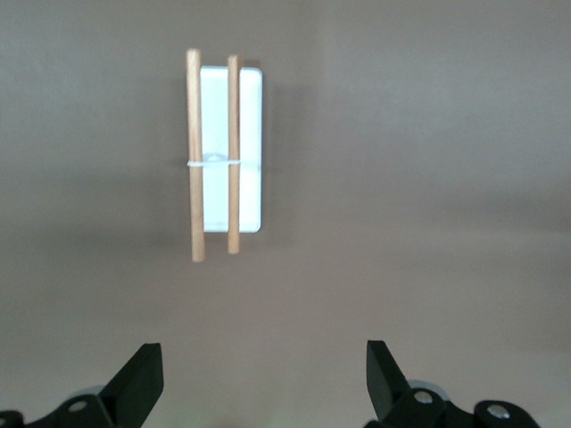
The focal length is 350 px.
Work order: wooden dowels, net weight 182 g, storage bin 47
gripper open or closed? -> The gripper is open, with its two fingers spread wide apart.
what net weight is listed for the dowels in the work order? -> 182 g
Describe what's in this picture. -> Two light wooden sticks and a white rounded rectangular piece, with a thin white band across them, are on a plain grey-beige surface, with two black gripper fingers at the bottom edge.
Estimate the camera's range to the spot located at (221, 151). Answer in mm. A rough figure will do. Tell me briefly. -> Around 503 mm.
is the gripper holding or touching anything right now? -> No, nothing is between the fingers and they aren't touching any object.
